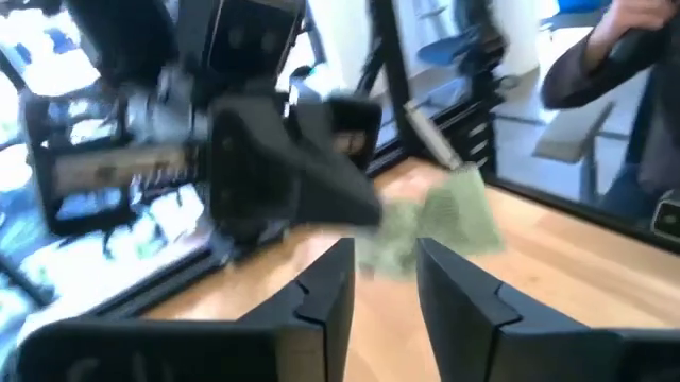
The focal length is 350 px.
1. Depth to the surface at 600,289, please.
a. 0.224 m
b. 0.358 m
b. 0.358 m
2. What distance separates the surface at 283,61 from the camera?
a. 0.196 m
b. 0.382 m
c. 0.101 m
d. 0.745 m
a. 0.196 m
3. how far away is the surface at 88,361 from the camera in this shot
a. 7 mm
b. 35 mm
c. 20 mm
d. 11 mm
b. 35 mm
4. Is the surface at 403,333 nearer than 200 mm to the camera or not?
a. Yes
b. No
b. No
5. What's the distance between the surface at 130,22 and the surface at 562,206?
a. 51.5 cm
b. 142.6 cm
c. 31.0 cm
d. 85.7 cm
a. 51.5 cm
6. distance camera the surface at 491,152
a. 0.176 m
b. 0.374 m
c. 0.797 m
c. 0.797 m
